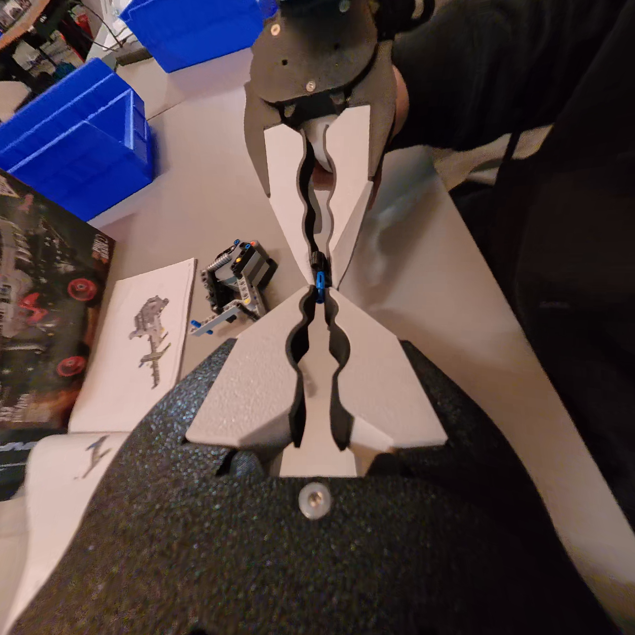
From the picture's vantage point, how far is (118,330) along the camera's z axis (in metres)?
0.32

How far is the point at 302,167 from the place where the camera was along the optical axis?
15.9 centimetres

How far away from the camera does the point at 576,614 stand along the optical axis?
0.133 feet

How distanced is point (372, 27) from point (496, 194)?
7.08 inches

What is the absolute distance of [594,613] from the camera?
41mm

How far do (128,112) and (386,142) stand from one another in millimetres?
507

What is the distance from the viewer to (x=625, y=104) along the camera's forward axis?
0.13 meters

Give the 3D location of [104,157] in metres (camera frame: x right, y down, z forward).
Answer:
(-0.299, -0.224, 0.373)

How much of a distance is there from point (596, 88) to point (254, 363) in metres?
0.23

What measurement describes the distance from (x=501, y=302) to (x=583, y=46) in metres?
0.20

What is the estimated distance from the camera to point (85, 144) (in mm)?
352

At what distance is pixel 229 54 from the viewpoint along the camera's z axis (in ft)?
1.74

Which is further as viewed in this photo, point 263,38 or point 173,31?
point 173,31

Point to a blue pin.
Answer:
(320, 281)

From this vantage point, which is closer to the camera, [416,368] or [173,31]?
[416,368]

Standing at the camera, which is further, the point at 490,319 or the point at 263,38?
the point at 490,319

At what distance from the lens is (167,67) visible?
0.58 metres

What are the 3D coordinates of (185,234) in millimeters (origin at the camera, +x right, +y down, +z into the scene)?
(-174, -110, 352)
